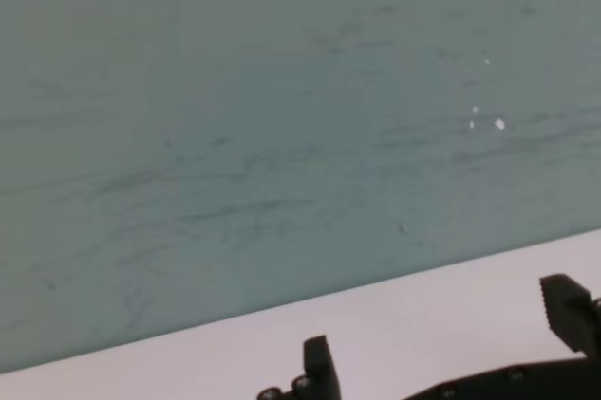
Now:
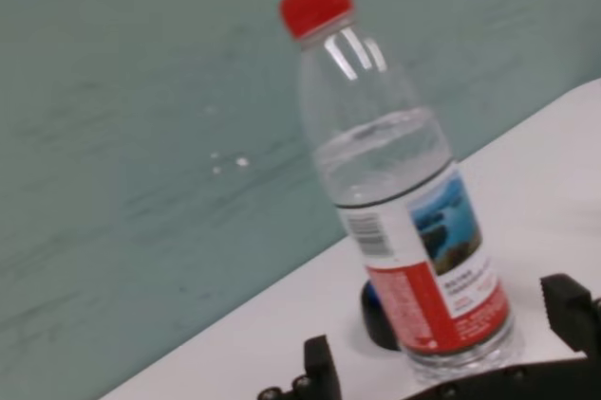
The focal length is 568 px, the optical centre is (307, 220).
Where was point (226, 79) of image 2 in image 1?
[516, 35]
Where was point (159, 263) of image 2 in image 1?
[388, 199]
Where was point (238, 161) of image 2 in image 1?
[497, 123]
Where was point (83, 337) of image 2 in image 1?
[303, 243]
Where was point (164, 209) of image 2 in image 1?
[410, 150]
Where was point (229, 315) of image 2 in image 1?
[433, 269]
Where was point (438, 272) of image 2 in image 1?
out of view
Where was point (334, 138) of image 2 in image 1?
out of view
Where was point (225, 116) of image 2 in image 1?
[500, 73]
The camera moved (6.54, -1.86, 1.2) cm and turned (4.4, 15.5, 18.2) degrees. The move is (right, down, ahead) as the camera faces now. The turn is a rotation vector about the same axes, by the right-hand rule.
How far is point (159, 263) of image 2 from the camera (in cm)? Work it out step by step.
Same point in image 1: (388, 199)
Lens distortion: small
With the camera's turn undone = (388, 199) rotated by (-4.4, -15.5, -18.2) degrees = (232, 242)
Parallax in x = 232 - 159 = 73 px
Pixels from centre = 232 - 307 = -75 px
Depth = (focal length × move right - pixels from centre × move ahead) / parallax = (568 × 6.54 - (-75) × 1.2) / 73 = (3714.72 - (-90)) / 73 = 3804.72 / 73 = 52.1 cm
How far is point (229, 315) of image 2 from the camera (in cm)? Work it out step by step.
Same point in image 1: (433, 269)
Lens distortion: small
With the camera's turn undone = (433, 269) rotated by (-4.4, -15.5, -18.2) degrees = (296, 294)
Parallax in x = 296 - 229 = 67 px
Pixels from centre = 296 - 307 = -11 px
Depth = (focal length × move right - pixels from centre × move ahead) / parallax = (568 × 6.54 - (-11) × 1.2) / 67 = (3714.72 - (-13.2)) / 67 = 3727.92 / 67 = 55.6 cm
